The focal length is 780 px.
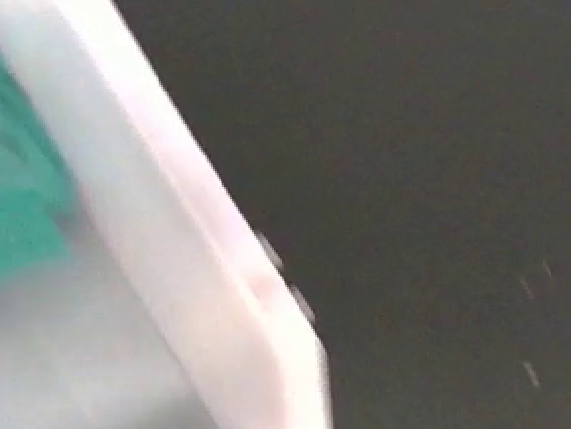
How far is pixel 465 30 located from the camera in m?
0.317

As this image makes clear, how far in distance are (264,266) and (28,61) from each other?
10.1cm

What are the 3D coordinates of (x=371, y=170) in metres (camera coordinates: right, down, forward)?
(0.031, -0.016, 0.280)

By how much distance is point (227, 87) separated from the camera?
275mm

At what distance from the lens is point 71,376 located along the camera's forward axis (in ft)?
0.737

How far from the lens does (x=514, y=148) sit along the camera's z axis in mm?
303

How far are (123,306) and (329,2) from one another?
0.462 feet

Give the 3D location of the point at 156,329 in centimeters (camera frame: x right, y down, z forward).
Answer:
(-3.8, 3.5, 23.5)

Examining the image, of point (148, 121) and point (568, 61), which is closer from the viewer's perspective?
point (148, 121)

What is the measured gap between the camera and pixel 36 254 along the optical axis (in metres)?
0.229

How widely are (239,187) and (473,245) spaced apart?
0.290ft

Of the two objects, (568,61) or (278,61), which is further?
(568,61)

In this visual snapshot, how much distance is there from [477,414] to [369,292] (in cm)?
5.7

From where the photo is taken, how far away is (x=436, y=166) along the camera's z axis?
289 mm

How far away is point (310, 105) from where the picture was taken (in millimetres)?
283

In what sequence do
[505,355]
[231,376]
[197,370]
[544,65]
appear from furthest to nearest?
1. [544,65]
2. [505,355]
3. [197,370]
4. [231,376]

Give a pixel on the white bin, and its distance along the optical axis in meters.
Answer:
(229, 298), 0.178 meters

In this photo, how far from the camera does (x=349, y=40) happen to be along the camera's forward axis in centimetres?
29.8
